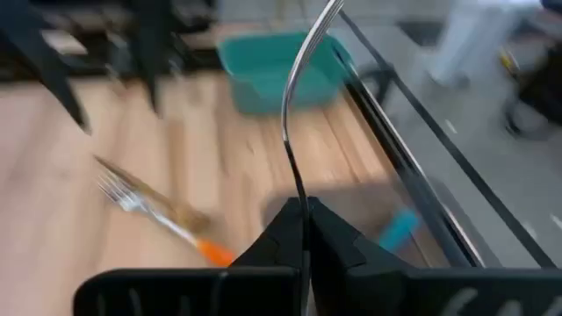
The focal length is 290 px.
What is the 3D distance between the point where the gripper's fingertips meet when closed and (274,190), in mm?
272

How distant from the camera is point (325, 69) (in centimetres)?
53.5

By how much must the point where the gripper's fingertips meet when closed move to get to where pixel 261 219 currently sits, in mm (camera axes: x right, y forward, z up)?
(-33, 241, -54)

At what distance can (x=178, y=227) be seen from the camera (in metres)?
0.333

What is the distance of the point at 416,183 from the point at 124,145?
418mm

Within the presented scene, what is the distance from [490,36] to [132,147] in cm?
217.8

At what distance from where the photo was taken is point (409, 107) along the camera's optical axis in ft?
6.099

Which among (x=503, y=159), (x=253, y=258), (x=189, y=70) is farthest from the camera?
(x=503, y=159)

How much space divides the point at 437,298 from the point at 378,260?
0.083 feet

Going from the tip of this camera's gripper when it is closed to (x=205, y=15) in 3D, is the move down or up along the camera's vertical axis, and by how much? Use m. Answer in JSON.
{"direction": "up", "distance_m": 0.136}

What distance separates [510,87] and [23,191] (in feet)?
8.827

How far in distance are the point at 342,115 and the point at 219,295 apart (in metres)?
0.473

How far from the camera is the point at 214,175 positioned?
390 mm

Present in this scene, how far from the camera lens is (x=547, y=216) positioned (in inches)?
52.84

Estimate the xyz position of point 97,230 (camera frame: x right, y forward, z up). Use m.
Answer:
(-0.212, 0.328, -0.082)

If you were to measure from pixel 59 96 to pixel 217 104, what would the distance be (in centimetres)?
33.4

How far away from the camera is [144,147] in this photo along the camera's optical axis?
0.415 m

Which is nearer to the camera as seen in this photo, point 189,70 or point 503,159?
point 189,70

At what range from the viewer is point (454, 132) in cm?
170.5

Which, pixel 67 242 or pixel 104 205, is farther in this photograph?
pixel 104 205

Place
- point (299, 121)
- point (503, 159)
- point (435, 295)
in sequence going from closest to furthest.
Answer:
point (435, 295) < point (299, 121) < point (503, 159)

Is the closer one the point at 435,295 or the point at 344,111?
the point at 435,295

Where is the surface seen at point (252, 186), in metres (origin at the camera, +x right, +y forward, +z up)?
(-0.036, 0.381, -0.036)

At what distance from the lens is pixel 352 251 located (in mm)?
66

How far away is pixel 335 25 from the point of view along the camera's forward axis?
2.546 metres

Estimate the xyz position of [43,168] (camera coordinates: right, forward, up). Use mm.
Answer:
(-318, 380, -12)

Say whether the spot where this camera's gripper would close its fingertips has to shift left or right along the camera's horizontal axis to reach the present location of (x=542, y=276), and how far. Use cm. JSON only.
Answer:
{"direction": "right", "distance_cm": 2.3}
